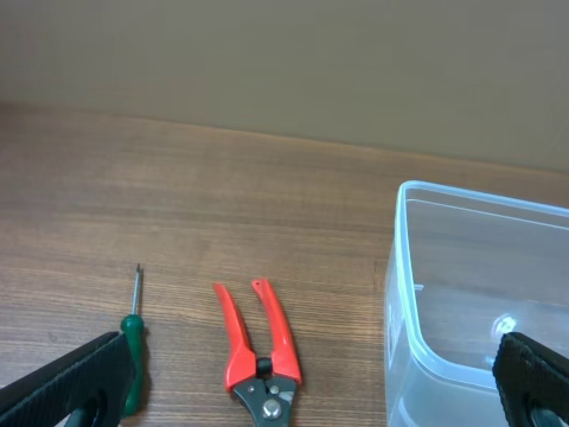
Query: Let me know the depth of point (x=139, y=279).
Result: Approx. 13.2 inches
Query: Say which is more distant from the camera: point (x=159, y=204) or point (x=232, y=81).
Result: Point (x=232, y=81)
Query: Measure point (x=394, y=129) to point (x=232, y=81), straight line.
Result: Approx. 10.2 inches
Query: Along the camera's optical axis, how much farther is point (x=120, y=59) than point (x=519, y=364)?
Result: Approx. 19.4 inches
